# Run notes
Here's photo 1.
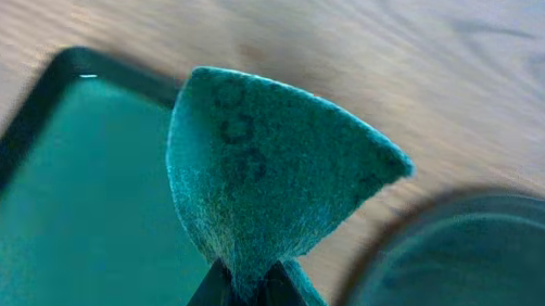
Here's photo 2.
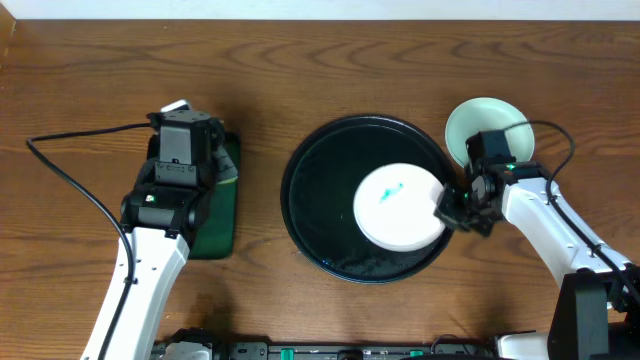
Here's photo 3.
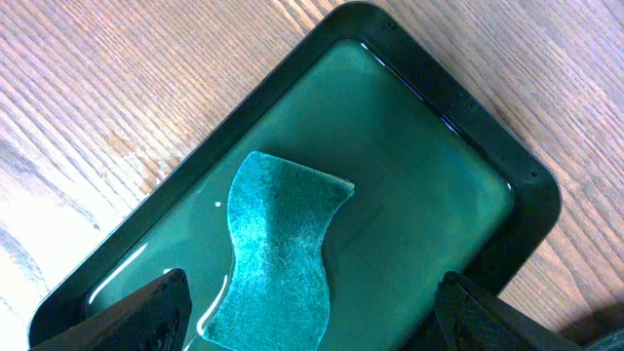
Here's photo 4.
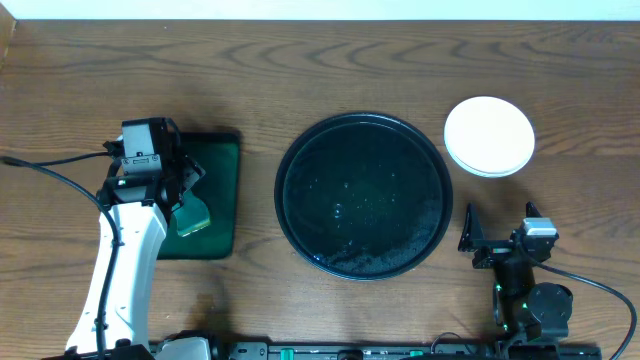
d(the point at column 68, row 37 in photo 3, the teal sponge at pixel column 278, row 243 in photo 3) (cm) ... 19
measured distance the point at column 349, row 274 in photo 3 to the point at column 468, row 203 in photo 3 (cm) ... 10
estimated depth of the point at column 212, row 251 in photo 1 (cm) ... 9
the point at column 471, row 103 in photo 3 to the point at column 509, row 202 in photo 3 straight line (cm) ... 9
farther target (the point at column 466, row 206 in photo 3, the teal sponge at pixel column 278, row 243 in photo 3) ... point at column 466, row 206 in photo 3
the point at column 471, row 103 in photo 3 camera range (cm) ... 20
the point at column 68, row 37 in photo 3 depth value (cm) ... 21
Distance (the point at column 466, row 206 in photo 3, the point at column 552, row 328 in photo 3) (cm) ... 11
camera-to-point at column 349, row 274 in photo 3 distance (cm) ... 22
